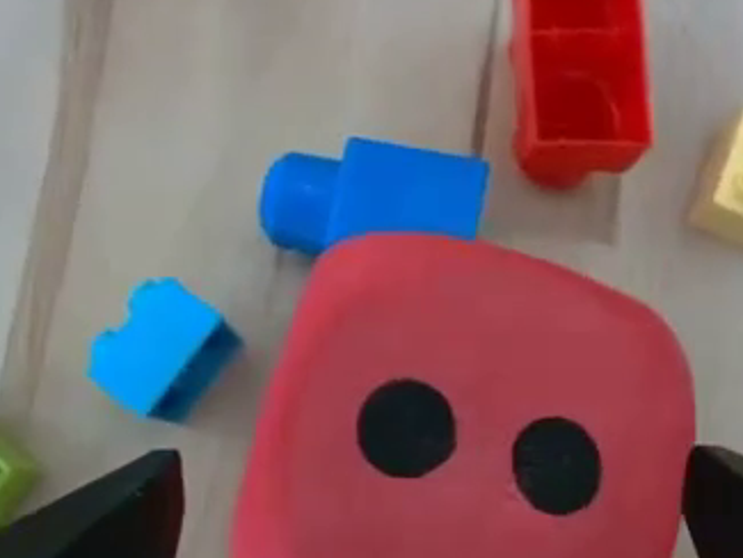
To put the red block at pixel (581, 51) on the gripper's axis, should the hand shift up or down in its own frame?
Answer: In the tool frame, the vertical direction toward the red block at pixel (581, 51) is up.
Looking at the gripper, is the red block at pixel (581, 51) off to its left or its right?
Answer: To bring the tool in line with the red block at pixel (581, 51), nudge it right.
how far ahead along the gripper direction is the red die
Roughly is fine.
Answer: Along where the gripper points, the separation between its tips and the red die is 2 centimetres.
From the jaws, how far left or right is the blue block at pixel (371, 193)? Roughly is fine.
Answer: In the left-right direction, the blue block at pixel (371, 193) is displaced from the claw by 1 centimetre left.
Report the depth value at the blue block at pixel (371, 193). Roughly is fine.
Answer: The depth of the blue block at pixel (371, 193) is 19 centimetres.
